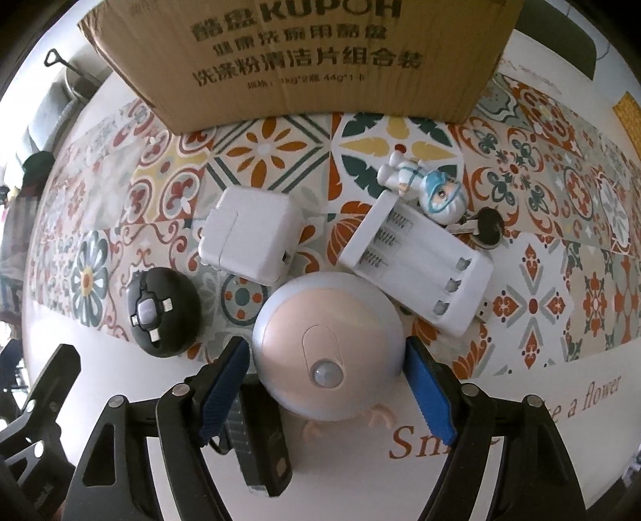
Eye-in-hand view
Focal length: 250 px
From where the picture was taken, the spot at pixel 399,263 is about 0.122 m away.
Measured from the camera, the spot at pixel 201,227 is 0.144 m away.
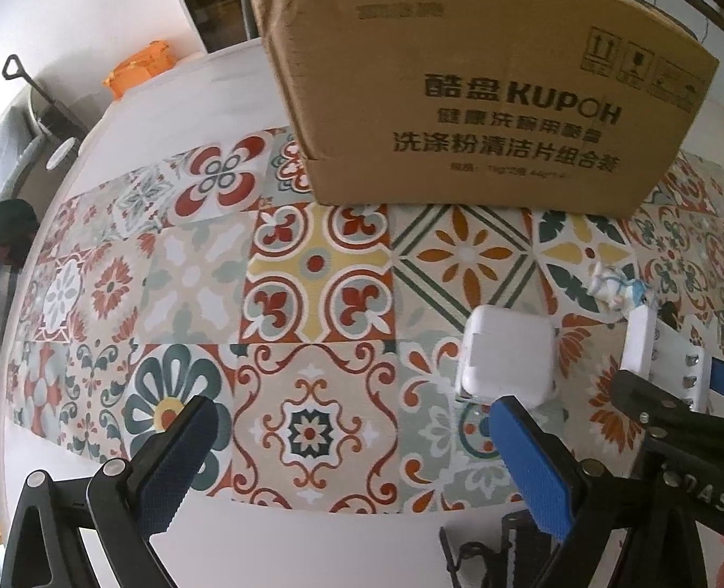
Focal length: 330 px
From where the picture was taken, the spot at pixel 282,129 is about 0.262 m away.
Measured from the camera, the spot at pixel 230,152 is 0.258 m away.
